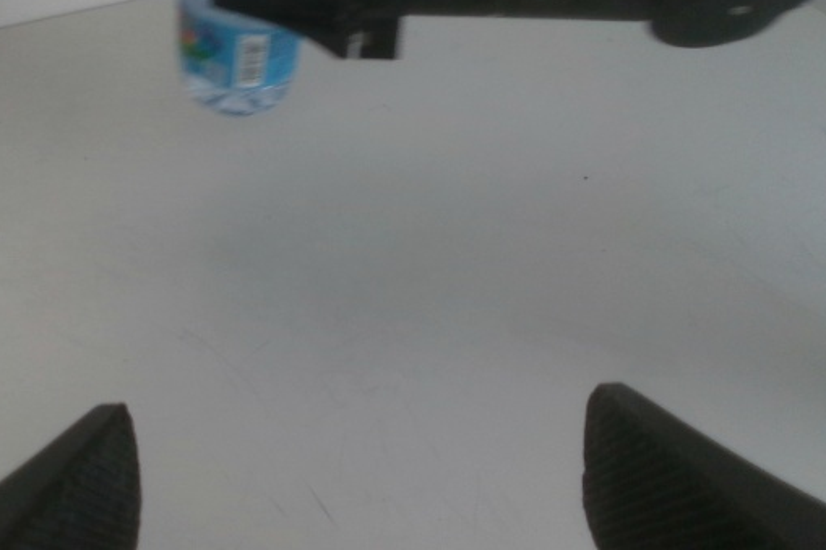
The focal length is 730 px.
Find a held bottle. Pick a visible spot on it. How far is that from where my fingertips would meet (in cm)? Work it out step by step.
Where the fingertips would meet: at (368, 448), depth ≈ 11.9 cm
Held bottle: at (234, 47), depth ≈ 35.0 cm
Ahead = object depth - fingertip depth = 35.0 - 11.9 = 23.1 cm
Right of the fingertips ≈ -5.6 cm
Down from the fingertips ≈ -13.1 cm
Straight-line distance = sqrt(ahead^2 + right^2 + down^2) = sqrt(23.1^2 + (-5.6)^2 + (-13.1)^2) = 27.1 cm
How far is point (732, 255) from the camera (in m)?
0.47
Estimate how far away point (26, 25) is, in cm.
60.7
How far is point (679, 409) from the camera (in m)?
0.40
